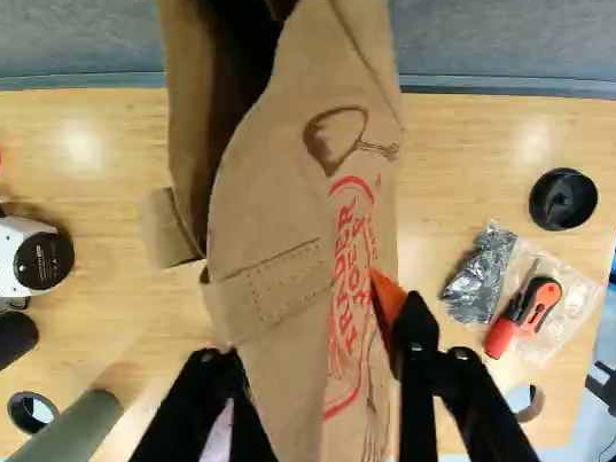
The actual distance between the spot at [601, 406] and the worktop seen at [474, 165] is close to 178.0 centimetres.
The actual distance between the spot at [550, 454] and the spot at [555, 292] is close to 164.5 centimetres.
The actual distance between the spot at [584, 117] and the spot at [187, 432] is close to 55.2 centimetres.
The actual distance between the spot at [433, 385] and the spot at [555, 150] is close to 43.5 centimetres.
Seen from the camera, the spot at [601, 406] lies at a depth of 119.0 centimetres.
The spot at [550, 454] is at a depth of 126.3 centimetres.
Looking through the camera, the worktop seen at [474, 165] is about 37.0 centimetres away.
